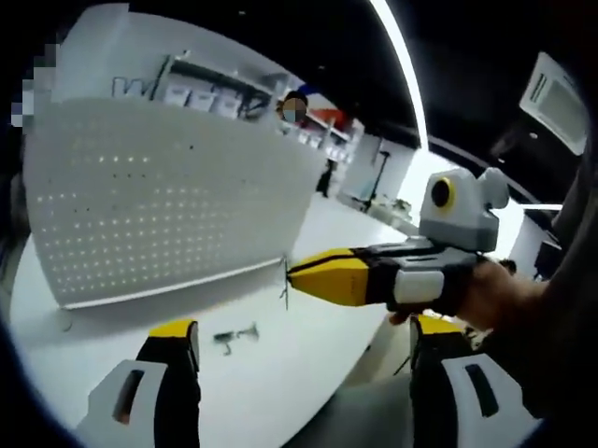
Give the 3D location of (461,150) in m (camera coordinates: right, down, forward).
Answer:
(3.935, -1.914, 3.452)

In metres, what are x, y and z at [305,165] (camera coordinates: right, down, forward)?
(0.009, -0.169, 0.519)

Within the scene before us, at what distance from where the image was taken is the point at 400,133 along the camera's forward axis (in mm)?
4571

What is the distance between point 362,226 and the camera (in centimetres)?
146.9

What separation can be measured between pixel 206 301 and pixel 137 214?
23.9 cm

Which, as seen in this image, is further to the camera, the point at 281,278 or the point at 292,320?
the point at 281,278

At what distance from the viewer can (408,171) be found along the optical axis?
4714 millimetres

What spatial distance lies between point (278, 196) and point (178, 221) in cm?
25.8

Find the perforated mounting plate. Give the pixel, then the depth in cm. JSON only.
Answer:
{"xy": [159, 201], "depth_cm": 27.2}

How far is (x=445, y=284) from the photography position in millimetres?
99

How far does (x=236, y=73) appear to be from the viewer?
173.5cm

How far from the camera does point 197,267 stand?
1.323ft

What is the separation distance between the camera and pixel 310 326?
428 mm

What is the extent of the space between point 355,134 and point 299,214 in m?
4.913

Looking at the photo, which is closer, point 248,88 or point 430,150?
point 248,88

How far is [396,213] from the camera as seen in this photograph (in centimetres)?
331.8

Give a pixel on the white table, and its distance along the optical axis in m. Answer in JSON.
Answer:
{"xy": [280, 373], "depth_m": 0.288}

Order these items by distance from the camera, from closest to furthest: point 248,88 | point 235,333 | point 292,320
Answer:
point 235,333 < point 292,320 < point 248,88

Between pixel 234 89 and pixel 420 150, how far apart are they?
4805 millimetres

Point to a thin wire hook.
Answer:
[286,288]
